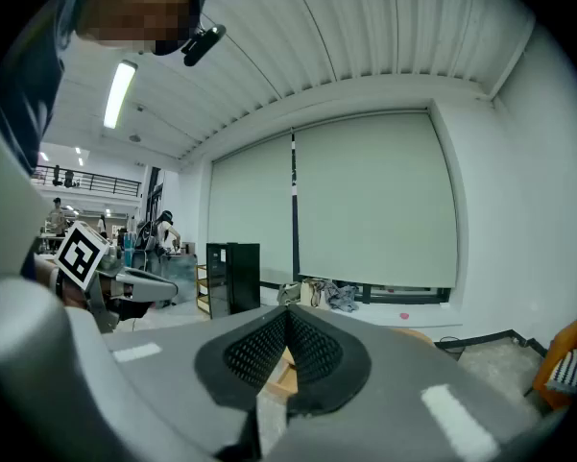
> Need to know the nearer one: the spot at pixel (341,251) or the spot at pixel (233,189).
The spot at pixel (341,251) is the nearer one.
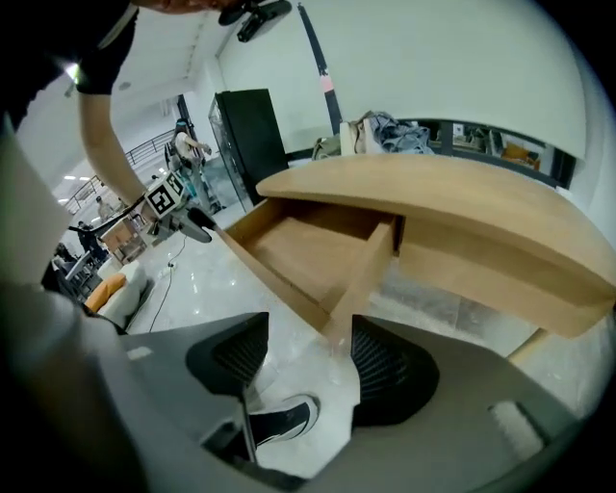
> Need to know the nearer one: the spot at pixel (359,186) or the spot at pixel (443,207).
The spot at pixel (443,207) is the nearer one.
